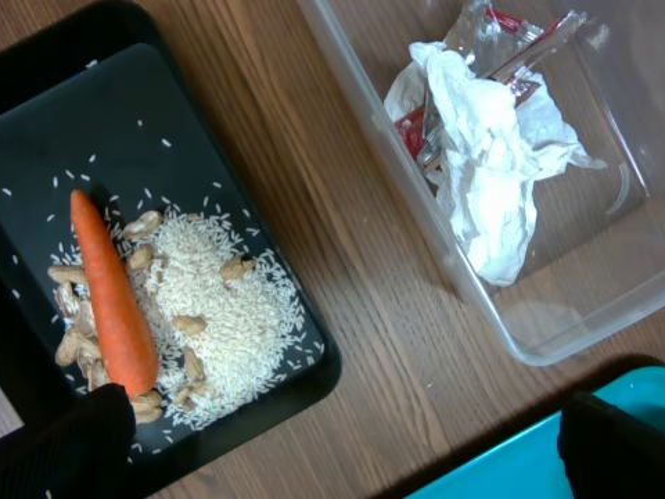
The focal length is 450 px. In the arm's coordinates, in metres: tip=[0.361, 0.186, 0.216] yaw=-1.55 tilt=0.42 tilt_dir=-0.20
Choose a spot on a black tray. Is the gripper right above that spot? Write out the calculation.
Black tray: at (39, 110)
Where the gripper would land: (315, 285)
Offset right in the image ≈ -0.183 m
Offset up in the image ≈ 0.115 m
Image right, in the arm's axes = (cos(yaw), sin(yaw)) = (cos(-1.55), sin(-1.55)) = (0.021, -1.000)
Image up, in the arm's axes = (-sin(yaw), cos(yaw)) = (1.000, 0.021)
Move = offset right · image right + offset up · image up = -0.183 · (0.021, -1.000) + 0.115 · (1.000, 0.021) = (0.111, 0.185) m
Goal = tip + move = (0.361, 0.186) + (0.111, 0.185) = (0.472, 0.371) m
Length of the move = √(0.111² + 0.185²) = 0.216 m
Lined up (within 0.02 m)? 0.216 ≥ 0.02, so no
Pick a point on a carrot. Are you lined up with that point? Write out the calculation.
Carrot: at (122, 330)
Where the gripper would land: (315, 285)
Offset right in the image ≈ -0.122 m
Offset up in the image ≈ -0.025 m
Image right, in the arm's axes = (cos(yaw), sin(yaw)) = (cos(-1.55), sin(-1.55)) = (0.021, -1.000)
Image up, in the arm's axes = (-sin(yaw), cos(yaw)) = (1.000, 0.021)
Move = offset right · image right + offset up · image up = -0.122 · (0.021, -1.000) + (-0.025) · (1.000, 0.021) = (-0.028, 0.121) m
Goal = tip + move = (0.361, 0.186) + (-0.028, 0.121) = (0.333, 0.307) m
Length of the move = √((-0.028)² + 0.121²) = 0.124 m
Lined up (within 0.02 m)? 0.124 ≥ 0.02, so no
